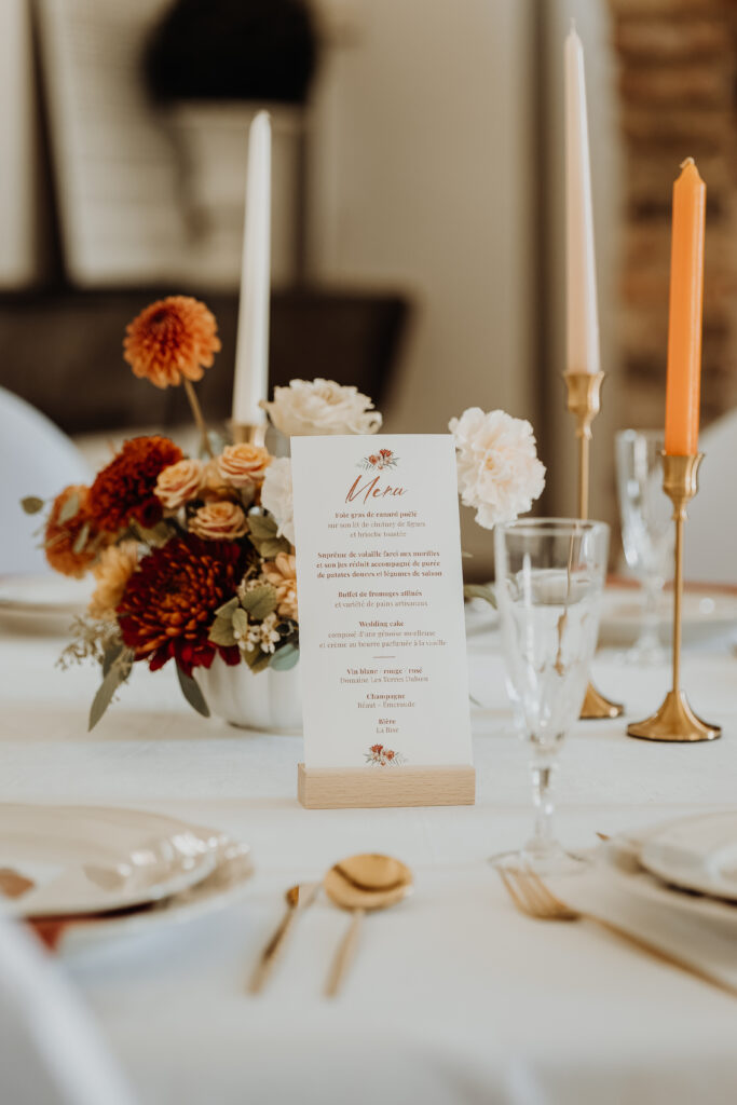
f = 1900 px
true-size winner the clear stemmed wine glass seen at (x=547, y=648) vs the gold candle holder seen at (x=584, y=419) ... gold candle holder
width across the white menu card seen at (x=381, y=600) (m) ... 0.10
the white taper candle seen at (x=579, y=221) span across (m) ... 0.02
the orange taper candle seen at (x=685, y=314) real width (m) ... 0.02
